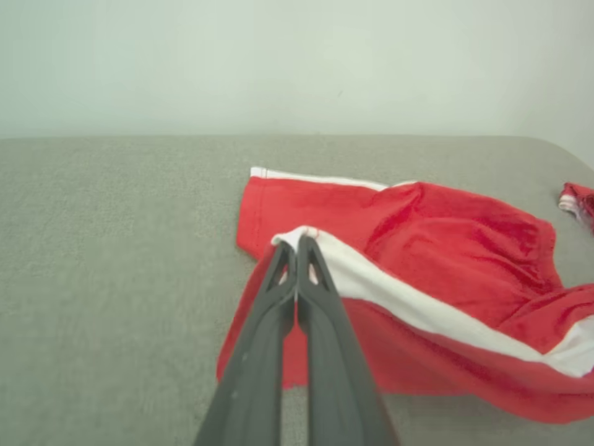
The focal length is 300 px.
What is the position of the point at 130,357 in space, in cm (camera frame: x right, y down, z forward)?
(-10.4, 8.4, 18.6)

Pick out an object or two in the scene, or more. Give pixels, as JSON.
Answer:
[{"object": "garment", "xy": [453, 322]}]

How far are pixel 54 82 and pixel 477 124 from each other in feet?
2.63

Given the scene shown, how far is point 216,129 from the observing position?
0.53 meters

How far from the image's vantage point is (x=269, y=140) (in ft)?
1.27

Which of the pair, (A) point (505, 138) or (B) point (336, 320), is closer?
(B) point (336, 320)

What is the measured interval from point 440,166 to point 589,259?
192mm

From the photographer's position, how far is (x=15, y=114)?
430mm

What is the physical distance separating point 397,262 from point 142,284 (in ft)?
0.66

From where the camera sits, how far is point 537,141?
0.57 meters

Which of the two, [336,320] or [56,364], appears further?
[56,364]

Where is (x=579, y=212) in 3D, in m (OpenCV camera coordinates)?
(0.355, -0.013, 0.371)

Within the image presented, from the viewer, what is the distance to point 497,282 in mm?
253

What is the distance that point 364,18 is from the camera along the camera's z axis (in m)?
0.46

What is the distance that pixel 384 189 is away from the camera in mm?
307

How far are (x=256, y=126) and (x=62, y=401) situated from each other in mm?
477

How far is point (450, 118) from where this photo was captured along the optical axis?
25.23 inches

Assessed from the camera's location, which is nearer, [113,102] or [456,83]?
[113,102]
